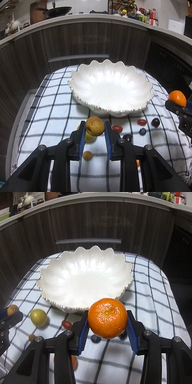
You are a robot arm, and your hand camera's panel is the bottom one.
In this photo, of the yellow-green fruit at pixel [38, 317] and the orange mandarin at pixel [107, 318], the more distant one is the yellow-green fruit.
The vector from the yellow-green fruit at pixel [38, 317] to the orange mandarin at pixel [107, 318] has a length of 8 inches.
